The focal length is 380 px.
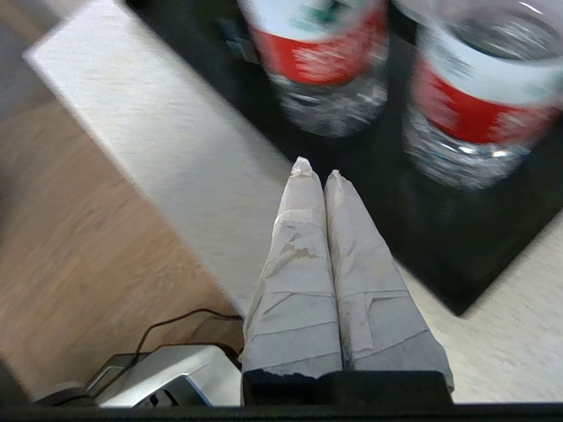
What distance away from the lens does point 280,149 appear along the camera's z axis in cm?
25.8

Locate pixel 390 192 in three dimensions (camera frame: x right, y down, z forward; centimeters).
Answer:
(6.9, -1.2, 23.8)

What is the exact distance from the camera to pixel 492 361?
0.643 ft

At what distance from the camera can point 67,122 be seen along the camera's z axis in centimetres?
143.3

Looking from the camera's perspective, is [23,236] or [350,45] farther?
[23,236]

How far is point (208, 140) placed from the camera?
10.56 inches

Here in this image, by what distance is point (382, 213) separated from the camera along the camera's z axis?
0.771 feet

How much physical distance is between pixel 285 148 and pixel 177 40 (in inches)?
5.11

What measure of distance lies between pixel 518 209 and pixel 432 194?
4.9cm

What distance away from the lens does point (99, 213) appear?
128.9 centimetres

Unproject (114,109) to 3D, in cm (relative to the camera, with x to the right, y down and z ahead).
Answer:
(-12.6, -7.6, 28.9)

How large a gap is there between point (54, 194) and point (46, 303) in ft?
1.254

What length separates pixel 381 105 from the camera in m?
0.255

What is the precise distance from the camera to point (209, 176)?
258 millimetres

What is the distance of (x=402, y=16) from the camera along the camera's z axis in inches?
10.56

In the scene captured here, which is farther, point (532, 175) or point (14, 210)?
point (14, 210)

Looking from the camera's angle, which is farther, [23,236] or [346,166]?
[23,236]

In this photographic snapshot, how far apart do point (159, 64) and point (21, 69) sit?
1.679 metres

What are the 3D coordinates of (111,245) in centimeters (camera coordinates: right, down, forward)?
(-55.4, 11.2, 124.7)

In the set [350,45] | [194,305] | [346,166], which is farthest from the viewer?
[194,305]

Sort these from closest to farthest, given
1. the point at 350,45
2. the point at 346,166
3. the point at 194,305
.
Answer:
the point at 350,45
the point at 346,166
the point at 194,305

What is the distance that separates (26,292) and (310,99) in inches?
56.38

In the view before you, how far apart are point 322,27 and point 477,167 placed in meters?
0.116
